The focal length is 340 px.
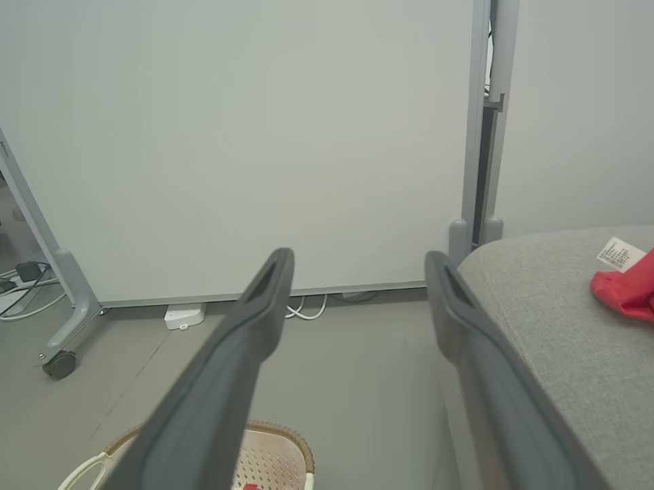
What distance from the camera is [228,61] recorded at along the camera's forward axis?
620 millimetres

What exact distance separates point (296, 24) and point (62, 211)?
671 mm

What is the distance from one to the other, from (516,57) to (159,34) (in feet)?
2.110

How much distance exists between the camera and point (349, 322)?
2.752 feet

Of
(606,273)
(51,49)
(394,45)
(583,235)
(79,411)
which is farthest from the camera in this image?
(79,411)

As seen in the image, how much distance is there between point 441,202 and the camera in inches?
27.91

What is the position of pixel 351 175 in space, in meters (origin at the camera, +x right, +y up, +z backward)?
(0.052, 0.146, -0.700)

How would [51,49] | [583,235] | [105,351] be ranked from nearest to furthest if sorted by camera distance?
[583,235] → [51,49] → [105,351]

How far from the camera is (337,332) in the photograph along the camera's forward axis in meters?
0.815

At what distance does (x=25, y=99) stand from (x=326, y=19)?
0.617 meters

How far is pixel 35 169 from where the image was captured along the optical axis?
29.99 inches

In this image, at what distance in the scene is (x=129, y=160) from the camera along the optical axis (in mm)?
731

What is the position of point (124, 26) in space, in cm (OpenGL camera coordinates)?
(-36.0, 39.0, -60.9)

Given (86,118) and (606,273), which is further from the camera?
(86,118)

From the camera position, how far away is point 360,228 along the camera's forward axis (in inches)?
29.80

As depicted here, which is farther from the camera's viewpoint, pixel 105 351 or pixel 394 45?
pixel 105 351

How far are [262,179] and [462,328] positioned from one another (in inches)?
27.13

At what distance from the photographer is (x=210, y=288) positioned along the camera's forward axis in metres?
0.879

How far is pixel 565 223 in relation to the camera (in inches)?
27.57

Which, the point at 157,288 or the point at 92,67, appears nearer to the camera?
the point at 92,67

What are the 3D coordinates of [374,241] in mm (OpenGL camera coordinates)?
(111, 8, -769)

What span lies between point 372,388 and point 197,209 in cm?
53.8

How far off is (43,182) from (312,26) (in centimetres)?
67.6
